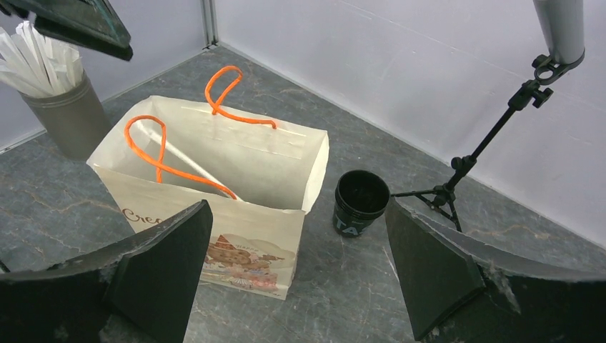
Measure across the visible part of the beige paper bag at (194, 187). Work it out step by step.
Actual size ≈ 21.3 cm
Edges: (87, 161), (304, 215)
Apparent size = √((304 − 87)² + (215 − 161)²) = 224 px
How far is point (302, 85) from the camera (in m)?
0.85
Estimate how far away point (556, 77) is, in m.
0.39
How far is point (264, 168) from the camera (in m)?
0.42
